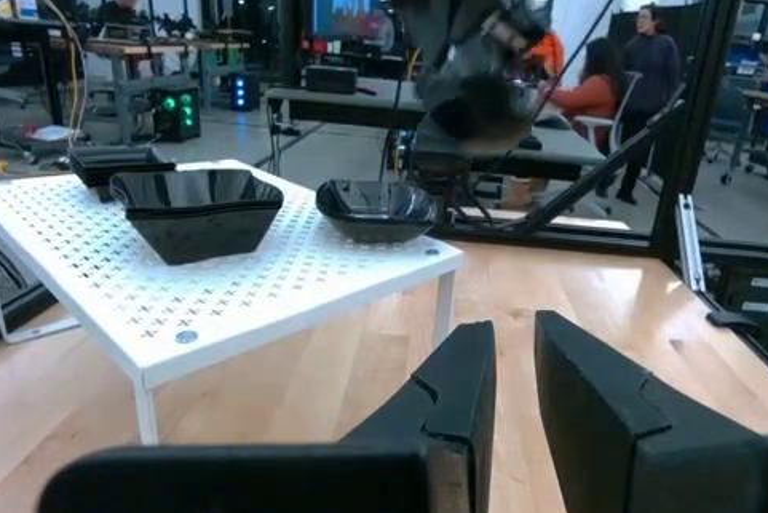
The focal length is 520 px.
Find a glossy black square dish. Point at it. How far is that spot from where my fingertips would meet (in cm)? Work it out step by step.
Where the fingertips would meet: at (507, 329), depth ≈ 11.0 cm
Glossy black square dish: at (379, 211), depth ≈ 35.2 cm
Forward = object depth - fingertip depth = 35.2 - 11.0 = 24.2 cm
Right of the fingertips ≈ -6.5 cm
Down from the fingertips ≈ -3.7 cm
Distance = √(forward² + right² + down²) = √(24.2² + (-6.5)² + (-3.7)²) = 25.3 cm
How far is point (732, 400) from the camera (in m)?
0.463
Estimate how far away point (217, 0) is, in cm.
382.5
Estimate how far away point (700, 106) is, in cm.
73.3
